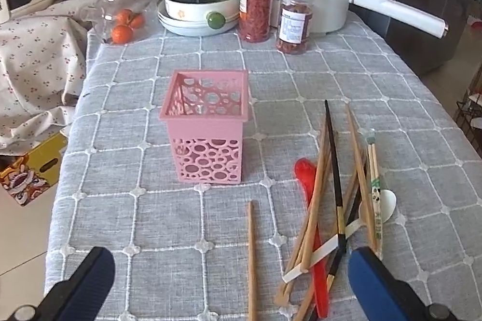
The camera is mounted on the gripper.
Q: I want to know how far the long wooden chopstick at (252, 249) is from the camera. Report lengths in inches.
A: approximately 10.6 inches
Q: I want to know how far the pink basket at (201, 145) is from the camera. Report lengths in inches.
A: approximately 11.0 inches
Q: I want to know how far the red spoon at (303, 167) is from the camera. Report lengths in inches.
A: approximately 13.0 inches
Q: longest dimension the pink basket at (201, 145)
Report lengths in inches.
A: approximately 4.6 inches
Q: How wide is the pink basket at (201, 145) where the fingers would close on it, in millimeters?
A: approximately 66 millimeters
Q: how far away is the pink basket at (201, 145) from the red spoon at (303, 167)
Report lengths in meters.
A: approximately 0.123 meters
